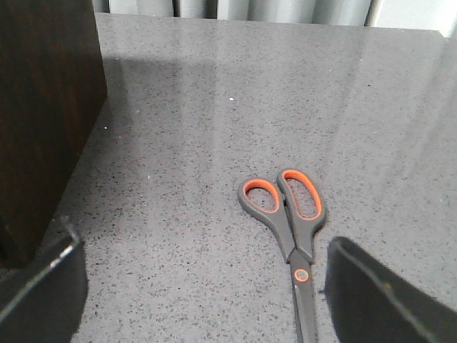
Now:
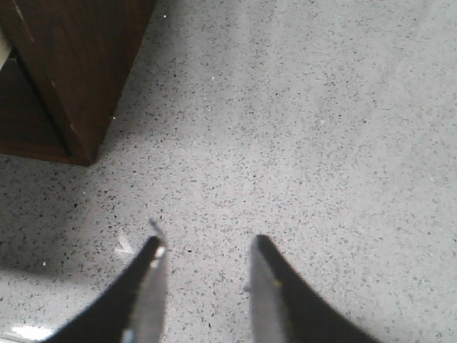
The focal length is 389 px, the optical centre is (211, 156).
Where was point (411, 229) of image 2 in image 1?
hidden
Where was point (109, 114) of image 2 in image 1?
[48, 217]
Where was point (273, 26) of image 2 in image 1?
[202, 130]
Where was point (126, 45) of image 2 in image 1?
[67, 153]
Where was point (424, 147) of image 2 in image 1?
[338, 223]
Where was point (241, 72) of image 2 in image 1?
[174, 170]
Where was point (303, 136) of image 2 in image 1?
[232, 222]
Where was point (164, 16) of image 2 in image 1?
[105, 128]
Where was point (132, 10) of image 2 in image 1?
[72, 124]
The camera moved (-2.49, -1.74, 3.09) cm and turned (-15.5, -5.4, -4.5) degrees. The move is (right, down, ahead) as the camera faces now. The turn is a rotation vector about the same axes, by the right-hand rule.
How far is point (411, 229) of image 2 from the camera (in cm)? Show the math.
Match in image 1: hidden, so can't triangulate
Depth: about 27.8 cm
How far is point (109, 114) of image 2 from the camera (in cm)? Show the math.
Match in image 1: (48, 217)
Lens distortion: small
Corrected for the turn = (48, 217) rotated by (15.5, 5.4, 4.5) degrees = (90, 100)
Shift in x = 90 - 109 = -19 px
Pixels from centre = 90 - 211 = -121 px
Depth = (focal length * move right - pixels from centre * move ahead) / shift = (389 * (-2.49) - (-121) * 3.09) / (-19) = (-968.61 - (-373.89)) / (-19) = -594.72 / (-19) = 31.3 cm
